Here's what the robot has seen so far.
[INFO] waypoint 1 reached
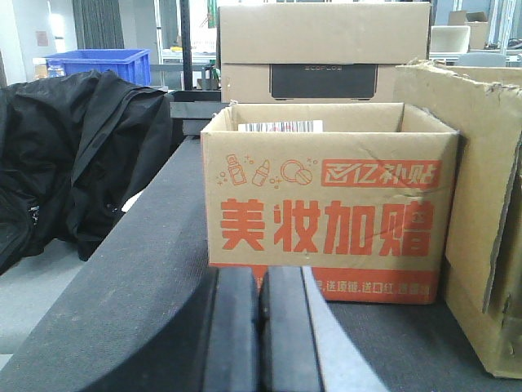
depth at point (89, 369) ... 30 centimeters
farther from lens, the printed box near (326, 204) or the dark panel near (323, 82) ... the dark panel
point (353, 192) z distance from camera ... 32 centimeters
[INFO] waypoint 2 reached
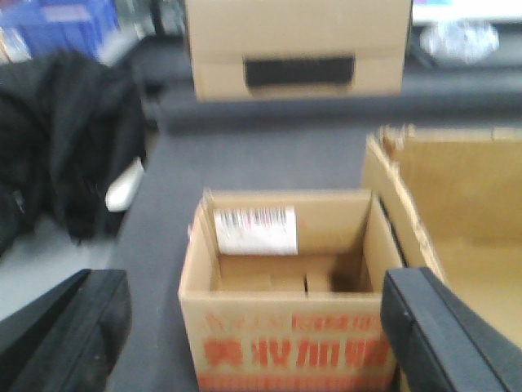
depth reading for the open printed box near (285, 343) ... 37 centimeters
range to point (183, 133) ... 90 centimeters
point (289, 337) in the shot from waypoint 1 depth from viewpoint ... 7 centimeters
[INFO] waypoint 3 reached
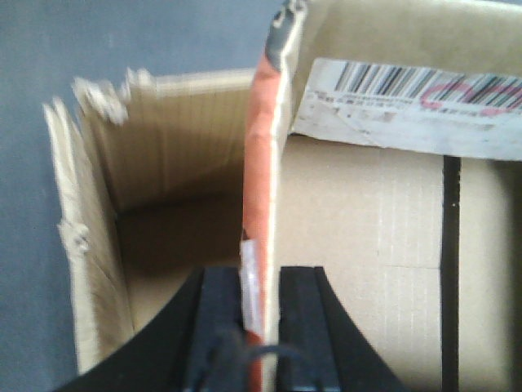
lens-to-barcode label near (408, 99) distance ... 15 centimeters
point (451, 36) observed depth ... 12 centimeters
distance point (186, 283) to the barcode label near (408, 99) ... 11 centimeters
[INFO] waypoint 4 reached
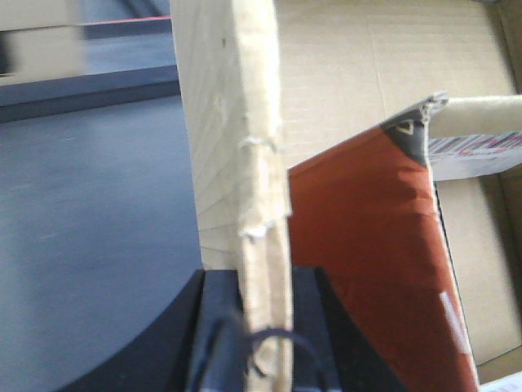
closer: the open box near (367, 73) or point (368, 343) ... point (368, 343)
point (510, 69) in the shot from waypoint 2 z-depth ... 92 centimeters
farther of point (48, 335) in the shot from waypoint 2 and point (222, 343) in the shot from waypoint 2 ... point (222, 343) in the shot from waypoint 2
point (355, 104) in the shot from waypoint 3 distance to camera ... 16 centimeters
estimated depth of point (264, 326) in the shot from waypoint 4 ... 8 centimeters
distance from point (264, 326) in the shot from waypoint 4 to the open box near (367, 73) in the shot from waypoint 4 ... 27 centimeters
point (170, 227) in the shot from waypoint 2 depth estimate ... 65 centimeters
